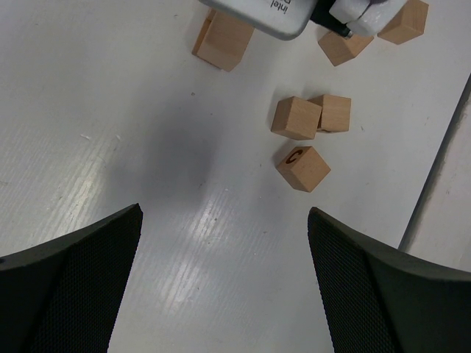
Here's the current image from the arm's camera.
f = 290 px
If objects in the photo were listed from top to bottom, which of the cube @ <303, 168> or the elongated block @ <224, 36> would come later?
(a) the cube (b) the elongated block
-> (a) the cube
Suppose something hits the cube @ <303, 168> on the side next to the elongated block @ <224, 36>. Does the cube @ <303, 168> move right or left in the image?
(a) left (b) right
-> (b) right
